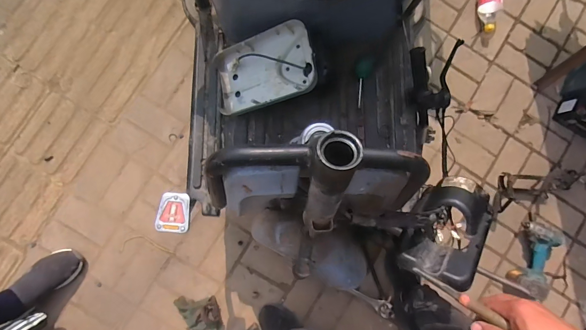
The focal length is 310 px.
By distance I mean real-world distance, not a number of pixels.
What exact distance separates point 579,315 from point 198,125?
4.664ft

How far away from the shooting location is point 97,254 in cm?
102.0

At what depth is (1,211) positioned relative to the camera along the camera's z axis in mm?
1009

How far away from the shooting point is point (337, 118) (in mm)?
789

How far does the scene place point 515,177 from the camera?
105.5 centimetres

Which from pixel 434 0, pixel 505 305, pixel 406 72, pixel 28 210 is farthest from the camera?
pixel 434 0

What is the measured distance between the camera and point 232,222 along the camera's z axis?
1.047 m

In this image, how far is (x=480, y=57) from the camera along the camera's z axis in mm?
1114

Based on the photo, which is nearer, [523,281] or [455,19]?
[523,281]

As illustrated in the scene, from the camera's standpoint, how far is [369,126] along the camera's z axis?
2.598 feet

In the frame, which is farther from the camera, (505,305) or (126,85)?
(126,85)

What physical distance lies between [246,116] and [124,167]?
537mm

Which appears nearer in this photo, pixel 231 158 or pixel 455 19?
pixel 231 158

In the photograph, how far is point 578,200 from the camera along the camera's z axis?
3.646 feet

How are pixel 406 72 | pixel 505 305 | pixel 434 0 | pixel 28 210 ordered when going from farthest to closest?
1. pixel 434 0
2. pixel 28 210
3. pixel 406 72
4. pixel 505 305

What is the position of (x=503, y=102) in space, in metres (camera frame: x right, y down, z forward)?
(0.752, -0.225, 1.116)

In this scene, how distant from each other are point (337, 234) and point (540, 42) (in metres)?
1.046

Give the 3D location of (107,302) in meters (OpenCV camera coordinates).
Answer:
(-0.598, 0.443, 1.005)

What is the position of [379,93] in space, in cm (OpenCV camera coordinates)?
(22.1, -18.2, 79.6)

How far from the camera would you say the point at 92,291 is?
1002 mm

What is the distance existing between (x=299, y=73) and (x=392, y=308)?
0.818 metres

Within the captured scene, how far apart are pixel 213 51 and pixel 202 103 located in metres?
0.138

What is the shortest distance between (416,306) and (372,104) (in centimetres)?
58.6
